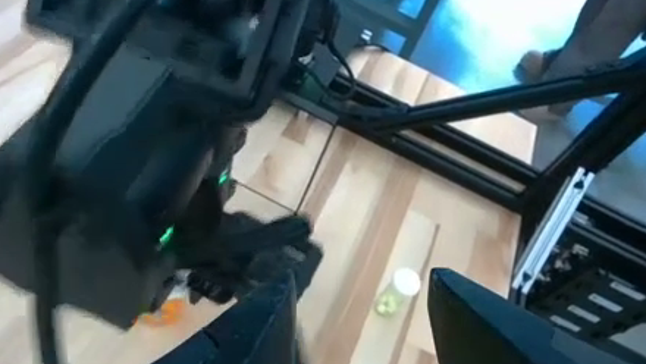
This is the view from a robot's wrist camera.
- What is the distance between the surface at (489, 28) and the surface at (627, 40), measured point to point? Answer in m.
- roughly 0.717 m
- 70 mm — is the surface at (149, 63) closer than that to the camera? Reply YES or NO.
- NO.
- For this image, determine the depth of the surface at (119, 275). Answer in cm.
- Its depth is about 14.3 cm.
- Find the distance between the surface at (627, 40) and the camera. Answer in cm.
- 183.2 cm from the camera.
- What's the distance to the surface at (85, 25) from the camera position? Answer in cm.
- That's 15.4 cm.
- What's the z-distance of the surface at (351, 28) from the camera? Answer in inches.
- I'd say 27.2 in.
